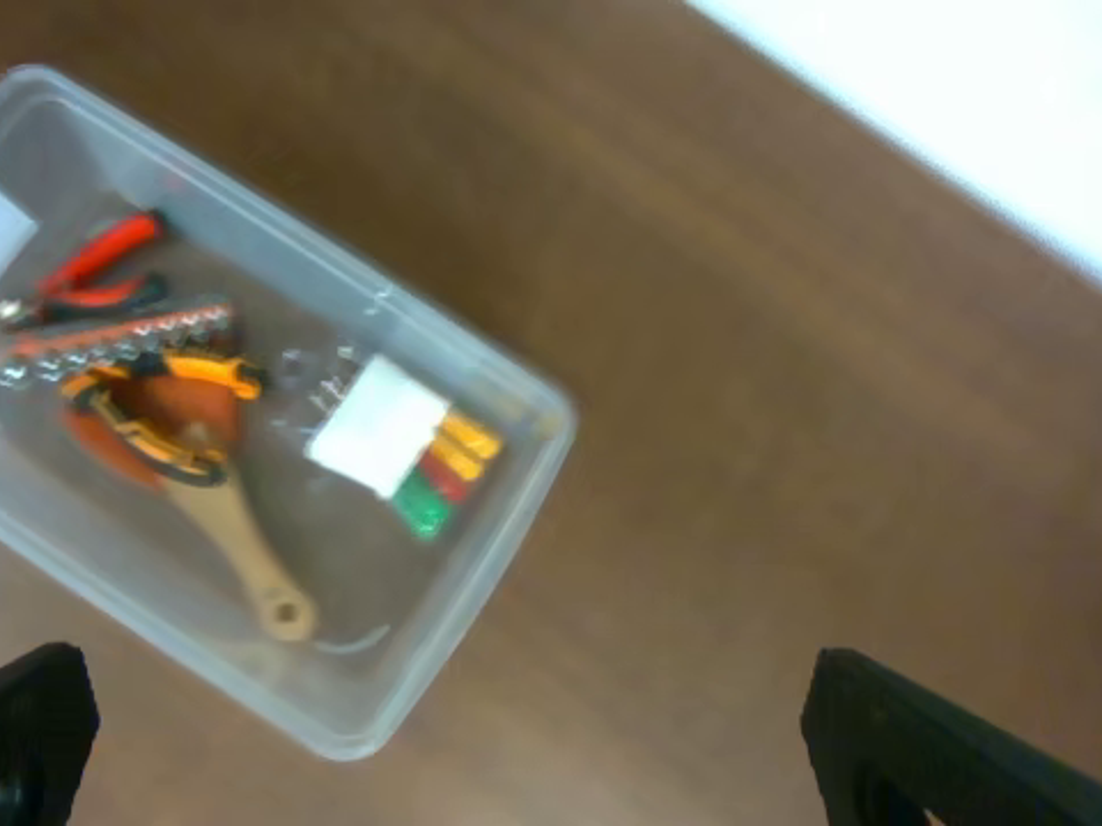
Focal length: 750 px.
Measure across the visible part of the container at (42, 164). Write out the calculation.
Physical size: about 18.9 cm
Edge pixels: (56, 580), (295, 221)
Size in the image = sqrt((295 - 56)^2 + (580 - 221)^2) = 431 px
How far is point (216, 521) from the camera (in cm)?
41.4
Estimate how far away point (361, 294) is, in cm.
35.7
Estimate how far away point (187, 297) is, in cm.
42.4
